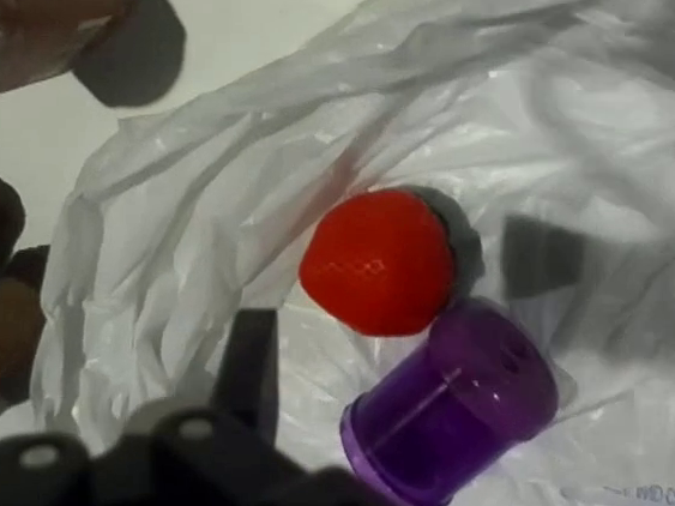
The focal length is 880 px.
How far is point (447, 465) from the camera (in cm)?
27.5
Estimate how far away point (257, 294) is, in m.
0.31
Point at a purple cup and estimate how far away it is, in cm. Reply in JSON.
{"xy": [466, 398], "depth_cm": 25.6}
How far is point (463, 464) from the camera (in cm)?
27.5
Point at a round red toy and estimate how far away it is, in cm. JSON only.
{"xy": [375, 270], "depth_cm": 25.9}
